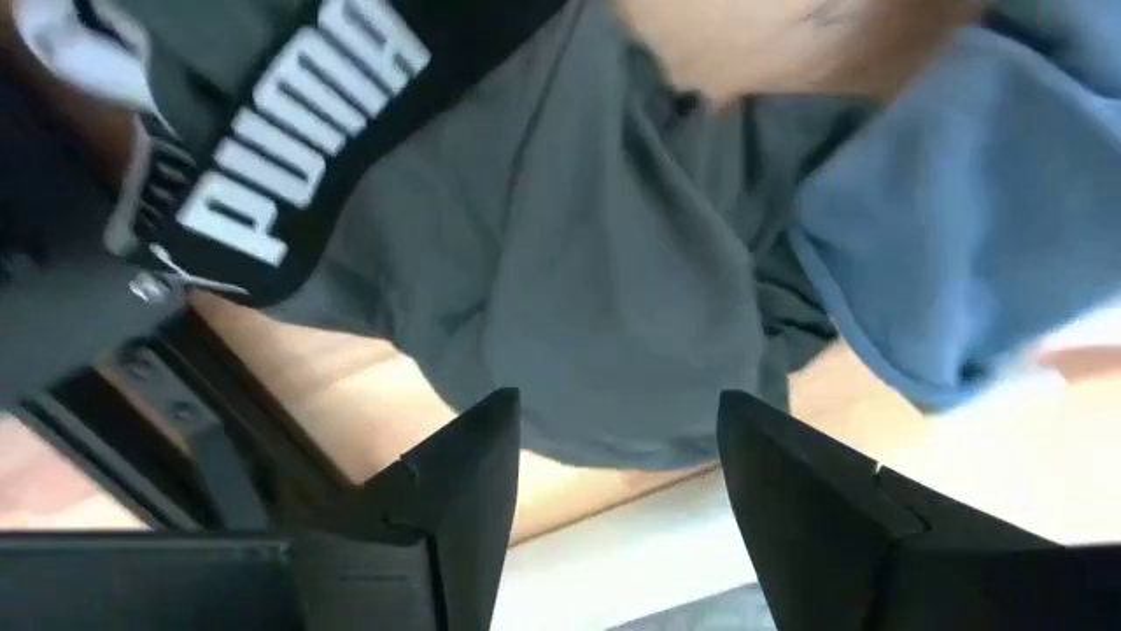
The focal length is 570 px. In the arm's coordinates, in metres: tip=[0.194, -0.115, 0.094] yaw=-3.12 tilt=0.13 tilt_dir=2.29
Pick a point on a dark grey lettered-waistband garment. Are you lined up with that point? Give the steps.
Dark grey lettered-waistband garment: pixel (578, 263)
Spot straight below the gripper: (586, 309)
Gap right in the picture: about -0.002 m
Gap up in the picture: about 0.012 m
Picture right, in the arm's axes = (cos(yaw), sin(yaw)) = (cos(-3.12), sin(-3.12)) = (-1.000, -0.022)
Picture up, in the arm's axes = (-sin(yaw), cos(yaw)) = (0.022, -1.000)
Move = gap right * picture right + gap up * picture up = -0.002 * (-1.000, -0.022) + 0.012 * (0.022, -1.000) = (0.002, -0.012) m
Target = tip + move = (0.194, -0.115) + (0.002, -0.012) = (0.196, -0.127) m
Distance to move = sqrt(0.002^2 + (-0.012)^2) = 0.012 m
Lined up (within 0.02 m)? 0.012 < 0.02, so yes
